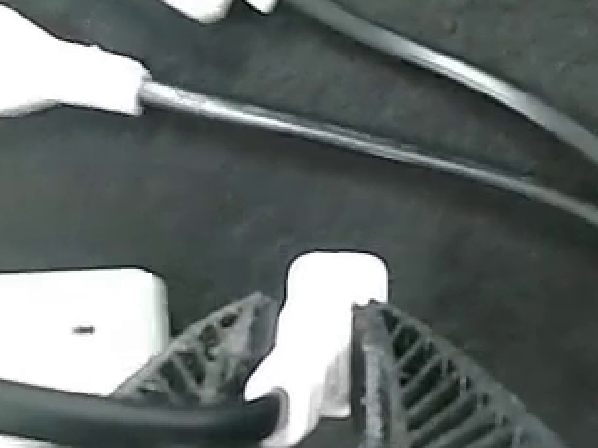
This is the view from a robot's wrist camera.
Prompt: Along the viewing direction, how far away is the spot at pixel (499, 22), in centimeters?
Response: It's 16.4 cm away.

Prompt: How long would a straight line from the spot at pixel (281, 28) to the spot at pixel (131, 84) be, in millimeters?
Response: About 30 mm.

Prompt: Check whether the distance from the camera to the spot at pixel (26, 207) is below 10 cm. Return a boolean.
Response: False

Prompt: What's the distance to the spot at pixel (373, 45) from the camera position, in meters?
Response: Around 0.165 m.

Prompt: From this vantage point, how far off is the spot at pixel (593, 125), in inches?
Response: 6.4 in from the camera.

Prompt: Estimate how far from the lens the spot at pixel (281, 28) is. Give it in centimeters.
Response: About 16.8 cm.

